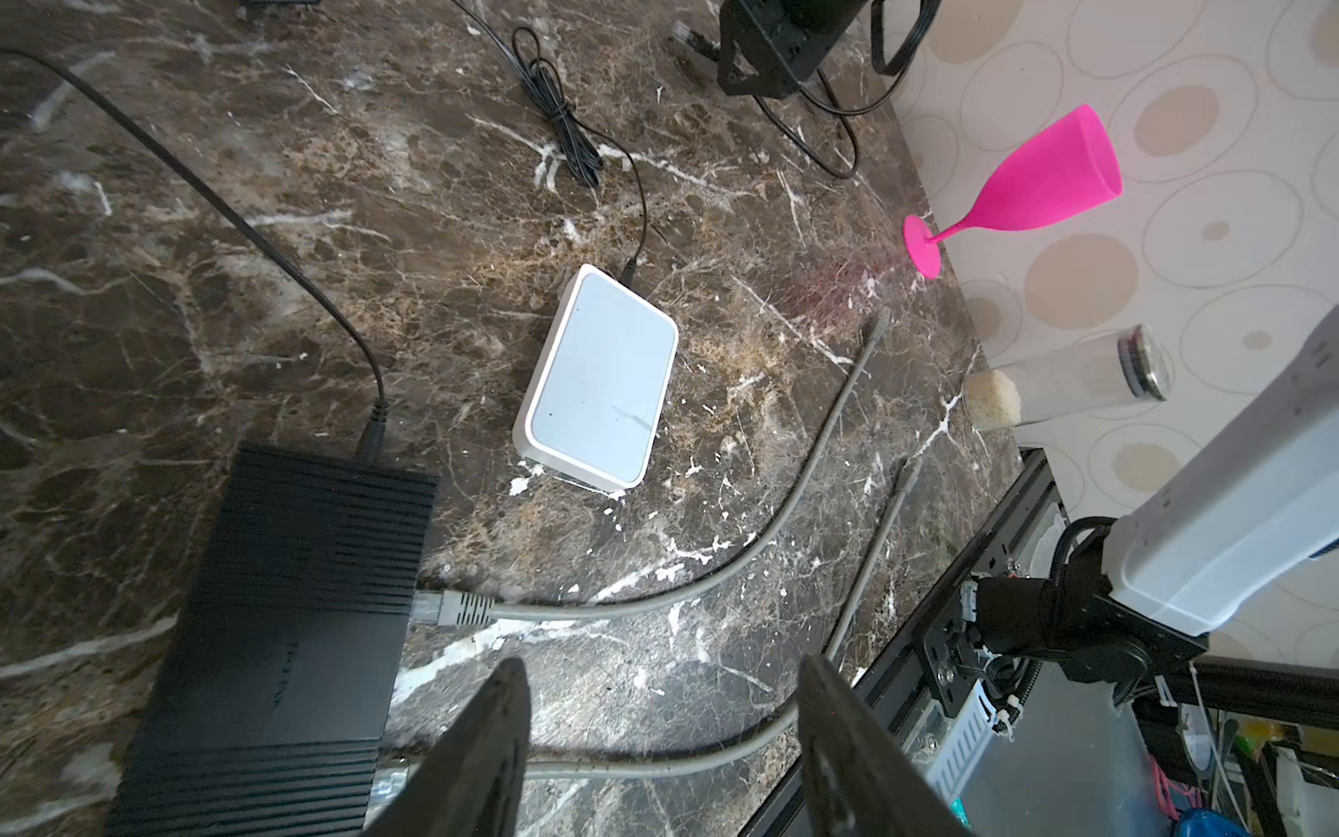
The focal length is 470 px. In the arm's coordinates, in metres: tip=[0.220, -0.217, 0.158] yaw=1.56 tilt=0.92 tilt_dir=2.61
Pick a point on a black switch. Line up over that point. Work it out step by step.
Black switch: pixel (290, 616)
Spot straight below the gripper: (477, 625)
Error right in the image ≈ -0.068 m
Error up in the image ≈ 0.008 m
Image right, in the arm's axes = (cos(yaw), sin(yaw)) = (cos(1.56), sin(1.56)) = (0.011, 1.000)
Image up, in the arm's axes = (-sin(yaw), cos(yaw)) = (-1.000, 0.011)
Move = error right × image right + error up × image up = -0.068 × (0.011, 1.000) + 0.008 × (-1.000, 0.011) = (-0.009, -0.068) m
Target = tip + move = (0.220, -0.217) + (-0.009, -0.068) = (0.211, -0.285) m
Distance to move = √((-0.009)² + (-0.068)²) = 0.069 m
Lined up before moving (within 0.02 m)? 0.069 ≥ 0.02, so no
